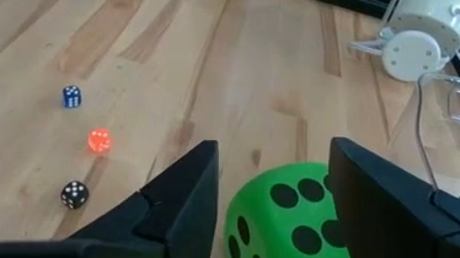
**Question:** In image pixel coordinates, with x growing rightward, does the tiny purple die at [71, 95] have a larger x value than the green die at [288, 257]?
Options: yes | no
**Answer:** no

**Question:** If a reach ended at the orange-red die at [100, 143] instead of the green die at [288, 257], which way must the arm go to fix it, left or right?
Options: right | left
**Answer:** right

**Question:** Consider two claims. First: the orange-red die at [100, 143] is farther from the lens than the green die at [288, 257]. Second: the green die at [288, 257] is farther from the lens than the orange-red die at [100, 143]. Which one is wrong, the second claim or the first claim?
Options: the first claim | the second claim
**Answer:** the second claim

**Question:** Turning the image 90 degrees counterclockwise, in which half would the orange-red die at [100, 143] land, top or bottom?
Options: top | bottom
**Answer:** bottom

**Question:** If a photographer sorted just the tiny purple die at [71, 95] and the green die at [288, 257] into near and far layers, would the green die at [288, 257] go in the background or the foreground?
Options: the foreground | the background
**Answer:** the foreground

